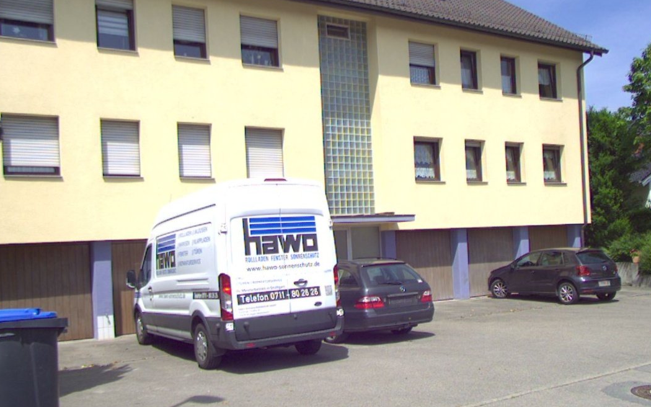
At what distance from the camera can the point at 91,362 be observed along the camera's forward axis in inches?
414

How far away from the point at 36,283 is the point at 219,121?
5.52 metres

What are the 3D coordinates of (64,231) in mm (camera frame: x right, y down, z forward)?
(-5613, 565, 12936)

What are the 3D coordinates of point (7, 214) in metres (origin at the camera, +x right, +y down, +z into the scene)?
(-6.56, 0.21, 12.40)

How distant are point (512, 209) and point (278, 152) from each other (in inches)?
328

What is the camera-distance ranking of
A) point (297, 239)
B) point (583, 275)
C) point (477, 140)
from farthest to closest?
1. point (477, 140)
2. point (583, 275)
3. point (297, 239)

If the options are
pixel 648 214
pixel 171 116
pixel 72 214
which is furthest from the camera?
pixel 648 214

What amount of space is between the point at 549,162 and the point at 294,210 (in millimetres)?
14622

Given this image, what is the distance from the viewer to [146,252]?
11962mm

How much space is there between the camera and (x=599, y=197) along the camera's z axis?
74.1 ft

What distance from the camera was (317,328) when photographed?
8.99 meters

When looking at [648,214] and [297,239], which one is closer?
[297,239]

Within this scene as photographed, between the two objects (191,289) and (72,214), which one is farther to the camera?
(72,214)

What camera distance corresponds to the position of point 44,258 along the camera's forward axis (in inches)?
517

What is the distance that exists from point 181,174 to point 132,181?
1249mm

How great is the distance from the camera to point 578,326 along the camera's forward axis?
1187cm

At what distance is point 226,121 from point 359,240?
5.02 metres

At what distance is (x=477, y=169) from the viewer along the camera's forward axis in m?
19.9

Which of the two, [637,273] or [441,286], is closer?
[441,286]

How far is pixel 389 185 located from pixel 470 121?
3.73 m

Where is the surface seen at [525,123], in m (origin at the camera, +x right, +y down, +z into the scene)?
(6.49, -2.49, 20.67)

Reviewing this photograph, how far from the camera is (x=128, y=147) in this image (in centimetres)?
1400

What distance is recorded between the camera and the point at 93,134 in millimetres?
13464
